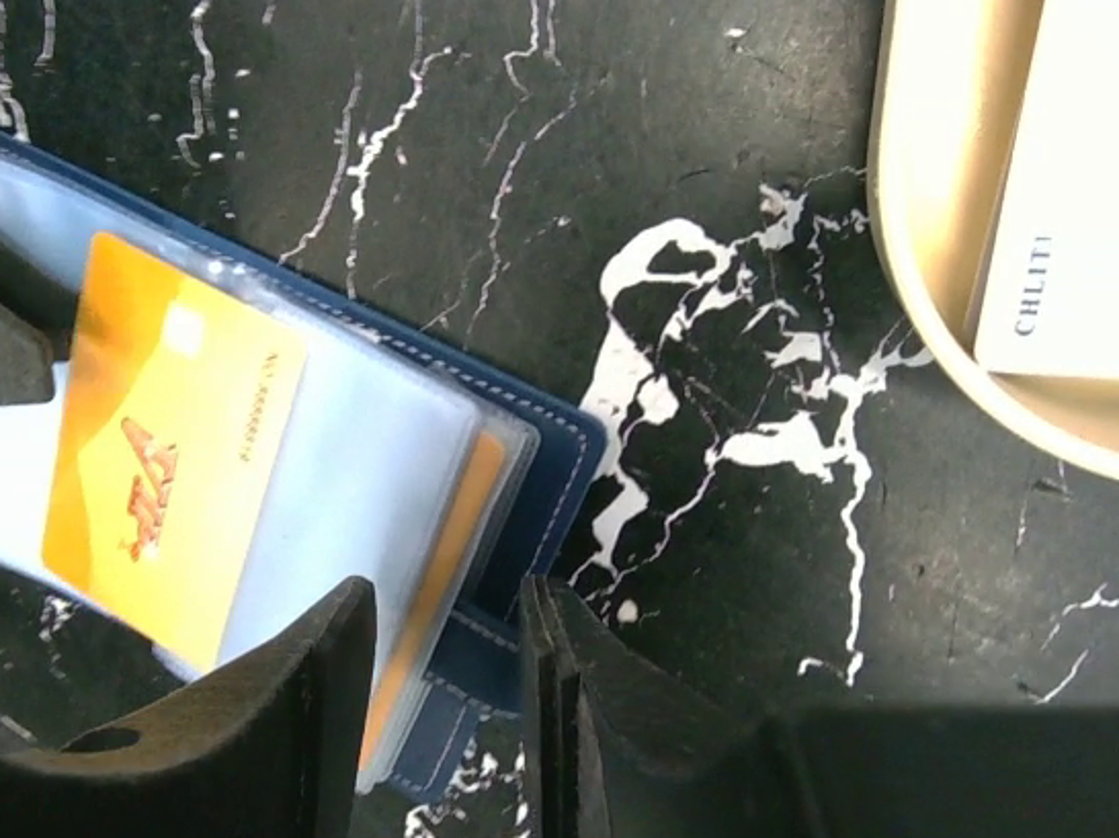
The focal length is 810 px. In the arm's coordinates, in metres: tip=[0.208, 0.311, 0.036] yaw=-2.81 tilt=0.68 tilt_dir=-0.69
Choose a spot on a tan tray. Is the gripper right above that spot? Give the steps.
Tan tray: at (954, 56)
Spot straight below the gripper: (456, 580)
Error right in the picture ≈ 0.071 m
Error up in the picture ≈ 0.086 m
Picture right, in the arm's axes = (cos(yaw), sin(yaw)) = (cos(-2.81), sin(-2.81)) = (-0.946, -0.326)
Picture up, in the arm's axes = (-sin(yaw), cos(yaw)) = (0.326, -0.946)
Move = error right × picture right + error up × picture up = 0.071 × (-0.946, -0.326) + 0.086 × (0.326, -0.946) = (-0.039, -0.105) m
New position = tip + move = (0.208, 0.311) + (-0.039, -0.105) = (0.169, 0.206) m
Length of the move = √((-0.039)² + (-0.105)²) = 0.112 m
Lined up (within 0.02 m)? 0.112 ≥ 0.02, so no
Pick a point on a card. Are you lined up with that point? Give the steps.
Card: at (185, 378)
Spot straight below the gripper: (456, 580)
Error right in the picture ≈ -0.061 m
Error up in the picture ≈ 0.034 m
Picture right, in the arm's axes = (cos(yaw), sin(yaw)) = (cos(-2.81), sin(-2.81)) = (-0.946, -0.326)
Picture up, in the arm's axes = (-sin(yaw), cos(yaw)) = (0.326, -0.946)
Move = error right × picture right + error up × picture up = -0.061 × (-0.946, -0.326) + 0.034 × (0.326, -0.946) = (0.069, -0.012) m
New position = tip + move = (0.208, 0.311) + (0.069, -0.012) = (0.277, 0.299) m
Length of the move = √(0.069² + (-0.012)²) = 0.070 m
Lined up (within 0.02 m)? 0.070 ≥ 0.02, so no
